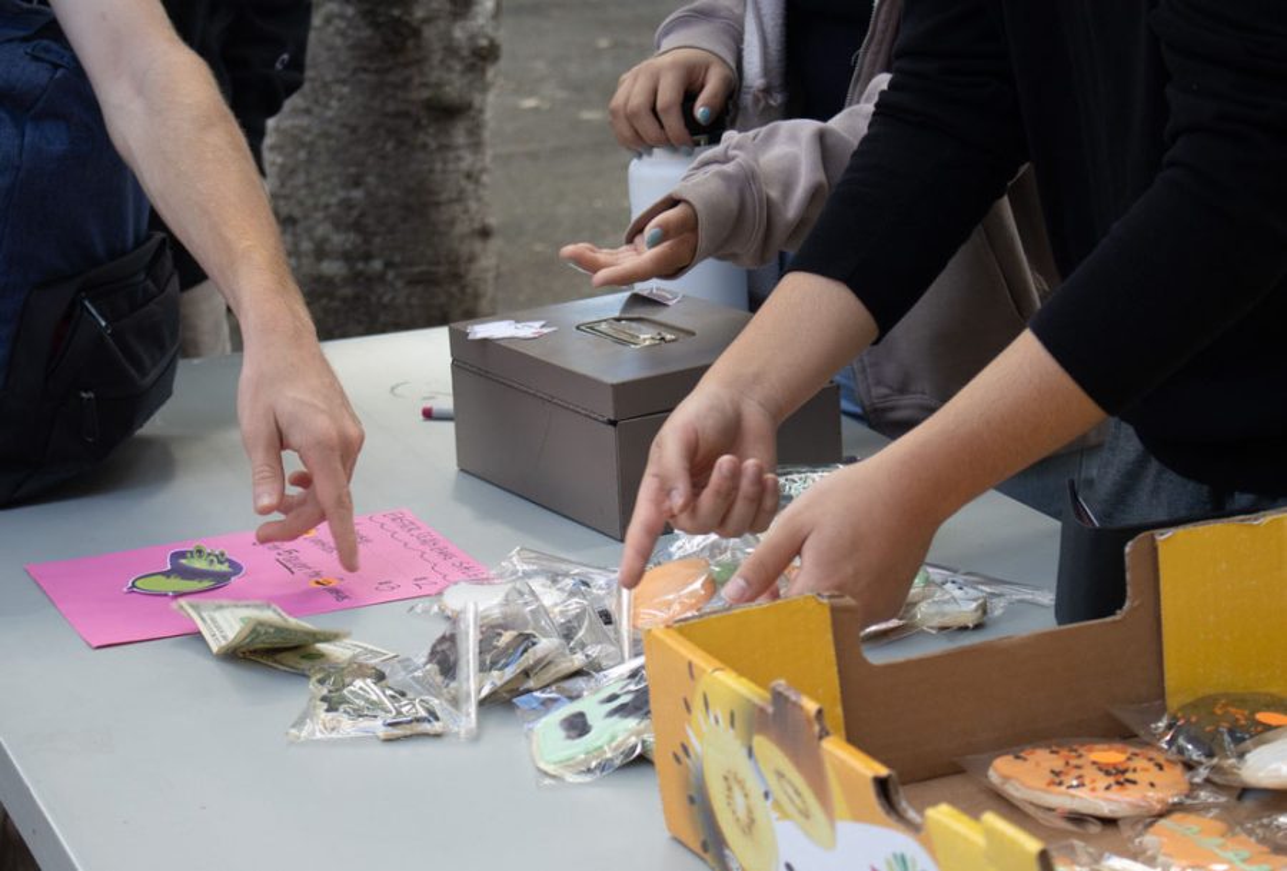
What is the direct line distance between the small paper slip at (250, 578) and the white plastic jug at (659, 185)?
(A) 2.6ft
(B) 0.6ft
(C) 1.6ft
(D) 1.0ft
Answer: C
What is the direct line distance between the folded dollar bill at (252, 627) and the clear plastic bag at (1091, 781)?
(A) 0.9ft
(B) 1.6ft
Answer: B
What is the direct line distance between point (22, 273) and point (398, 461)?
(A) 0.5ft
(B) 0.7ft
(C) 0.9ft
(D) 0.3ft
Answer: C
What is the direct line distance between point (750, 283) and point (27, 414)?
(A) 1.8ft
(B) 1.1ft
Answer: A
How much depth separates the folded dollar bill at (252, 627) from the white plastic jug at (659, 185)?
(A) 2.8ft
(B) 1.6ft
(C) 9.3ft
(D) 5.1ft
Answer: B
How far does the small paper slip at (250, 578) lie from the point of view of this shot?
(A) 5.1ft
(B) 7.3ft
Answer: A
